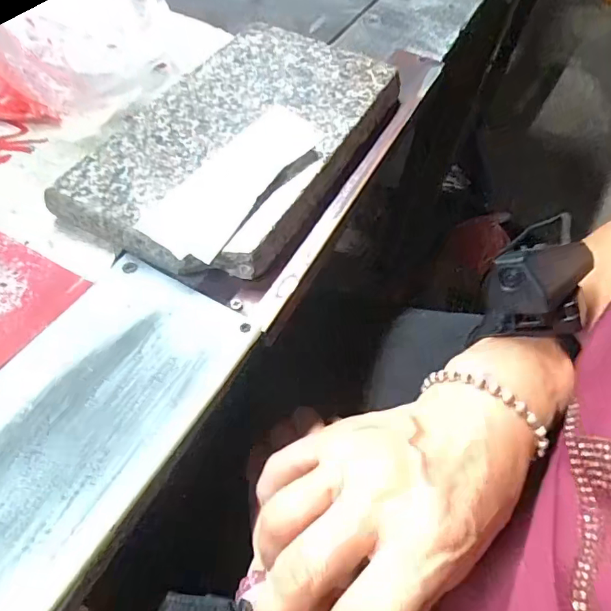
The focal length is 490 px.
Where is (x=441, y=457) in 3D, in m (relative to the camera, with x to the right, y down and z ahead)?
(0.055, 0.062, 0.198)

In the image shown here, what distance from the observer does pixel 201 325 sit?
260mm

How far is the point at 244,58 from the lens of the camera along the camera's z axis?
1.269ft

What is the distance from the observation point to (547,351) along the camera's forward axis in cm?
25.5

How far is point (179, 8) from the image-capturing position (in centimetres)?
72.2

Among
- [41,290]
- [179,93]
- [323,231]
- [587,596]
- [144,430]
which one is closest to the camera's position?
[587,596]

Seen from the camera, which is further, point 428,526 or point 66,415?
point 66,415

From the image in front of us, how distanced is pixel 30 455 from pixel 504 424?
0.694 feet

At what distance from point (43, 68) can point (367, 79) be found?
22.5cm

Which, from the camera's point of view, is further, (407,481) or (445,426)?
(445,426)

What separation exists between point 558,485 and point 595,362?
62mm

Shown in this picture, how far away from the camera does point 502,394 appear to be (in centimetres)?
22.7

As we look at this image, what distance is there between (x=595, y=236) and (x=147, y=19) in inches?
15.59

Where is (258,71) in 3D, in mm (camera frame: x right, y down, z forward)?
(-36, -178, 374)

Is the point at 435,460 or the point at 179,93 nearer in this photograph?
the point at 435,460

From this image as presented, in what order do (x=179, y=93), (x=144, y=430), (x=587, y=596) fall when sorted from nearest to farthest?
(x=587, y=596) < (x=144, y=430) < (x=179, y=93)

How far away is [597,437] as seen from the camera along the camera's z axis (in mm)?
195

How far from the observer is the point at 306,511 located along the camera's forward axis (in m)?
0.189

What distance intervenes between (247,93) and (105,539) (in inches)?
11.68

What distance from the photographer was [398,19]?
49.0 centimetres

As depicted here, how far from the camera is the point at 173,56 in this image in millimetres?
458

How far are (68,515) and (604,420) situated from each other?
223 millimetres

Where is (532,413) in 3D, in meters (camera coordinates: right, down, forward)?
(0.104, 0.049, 0.223)
